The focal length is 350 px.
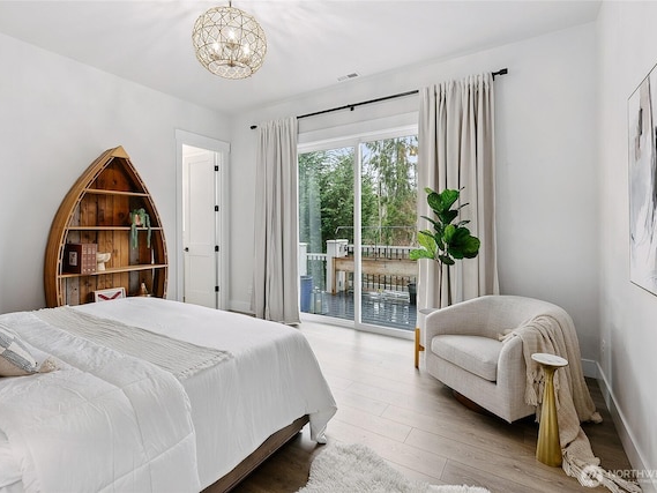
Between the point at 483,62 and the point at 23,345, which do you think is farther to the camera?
the point at 483,62

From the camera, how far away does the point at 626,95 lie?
79.2 inches

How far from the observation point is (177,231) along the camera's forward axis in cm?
438

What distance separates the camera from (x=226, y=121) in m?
5.03

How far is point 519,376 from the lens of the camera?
2.08 metres

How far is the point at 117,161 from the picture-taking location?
3607 mm

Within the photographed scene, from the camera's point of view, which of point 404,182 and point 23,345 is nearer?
point 23,345

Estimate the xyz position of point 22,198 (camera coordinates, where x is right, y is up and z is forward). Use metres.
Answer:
(-2.72, 0.43, 3.06)

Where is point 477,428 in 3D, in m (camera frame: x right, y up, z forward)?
(0.90, -1.10, 2.17)

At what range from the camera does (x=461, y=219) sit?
11.1ft

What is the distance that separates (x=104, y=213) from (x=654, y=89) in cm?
431

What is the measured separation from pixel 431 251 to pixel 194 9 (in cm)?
269

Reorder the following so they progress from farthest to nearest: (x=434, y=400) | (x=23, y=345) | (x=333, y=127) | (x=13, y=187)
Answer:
(x=333, y=127) → (x=13, y=187) → (x=434, y=400) → (x=23, y=345)

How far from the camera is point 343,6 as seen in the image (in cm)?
263

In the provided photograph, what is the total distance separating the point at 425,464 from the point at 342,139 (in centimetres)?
341

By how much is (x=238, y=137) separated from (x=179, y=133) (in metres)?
0.88

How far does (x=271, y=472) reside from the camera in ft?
5.71

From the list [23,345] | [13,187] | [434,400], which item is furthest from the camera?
[13,187]

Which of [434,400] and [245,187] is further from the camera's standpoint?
[245,187]

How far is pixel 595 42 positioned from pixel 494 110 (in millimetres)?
818

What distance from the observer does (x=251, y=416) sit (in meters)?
1.54

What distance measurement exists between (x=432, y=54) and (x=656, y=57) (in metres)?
2.19

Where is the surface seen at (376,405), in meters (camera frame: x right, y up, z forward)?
(0.33, -1.10, 2.45)
